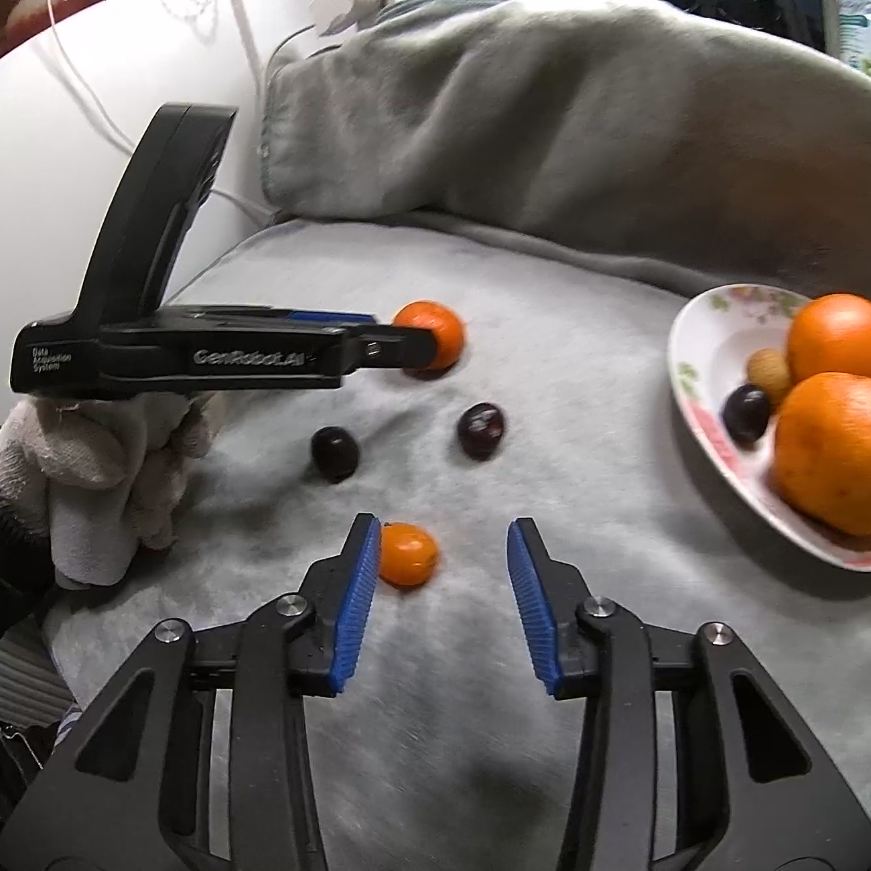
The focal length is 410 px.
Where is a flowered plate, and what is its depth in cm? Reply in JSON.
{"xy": [721, 325], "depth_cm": 18.3}
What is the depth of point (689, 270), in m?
0.23
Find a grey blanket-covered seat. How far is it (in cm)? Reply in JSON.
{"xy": [595, 165], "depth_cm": 21.7}
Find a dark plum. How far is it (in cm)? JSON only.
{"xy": [334, 451], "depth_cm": 18.1}
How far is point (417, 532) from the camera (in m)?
0.15
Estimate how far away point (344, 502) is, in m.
0.18
